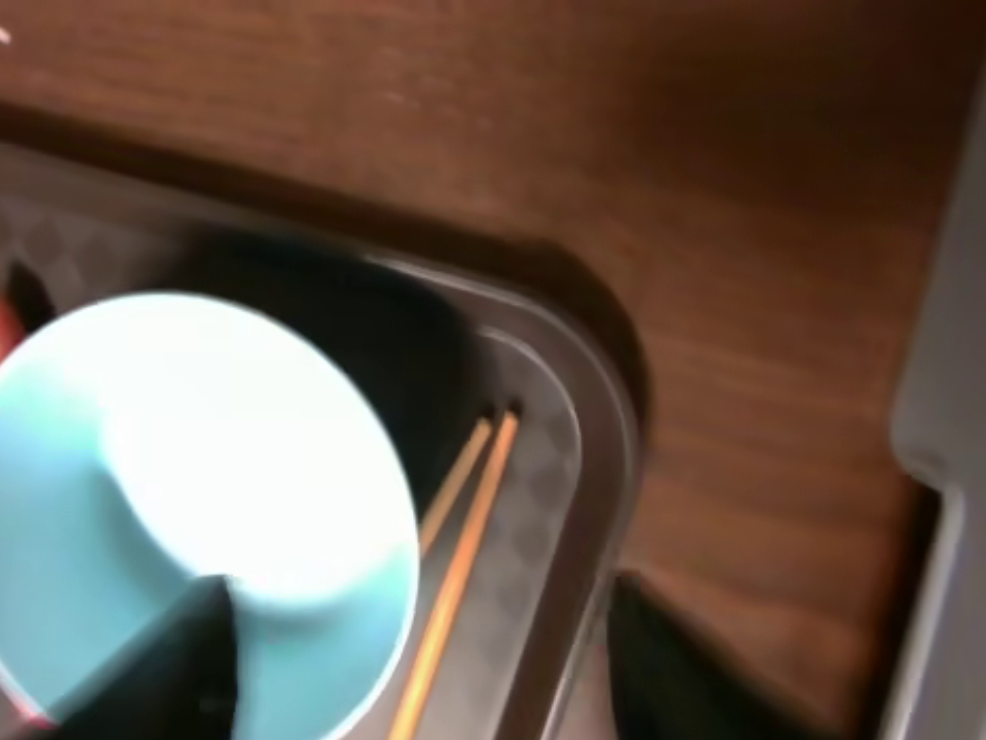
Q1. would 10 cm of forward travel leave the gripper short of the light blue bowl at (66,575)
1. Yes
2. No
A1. 2

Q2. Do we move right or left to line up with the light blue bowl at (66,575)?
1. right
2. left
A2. 2

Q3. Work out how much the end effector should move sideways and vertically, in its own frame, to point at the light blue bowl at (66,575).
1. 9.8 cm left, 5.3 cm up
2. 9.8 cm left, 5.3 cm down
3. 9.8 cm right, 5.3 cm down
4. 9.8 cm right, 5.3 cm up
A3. 2

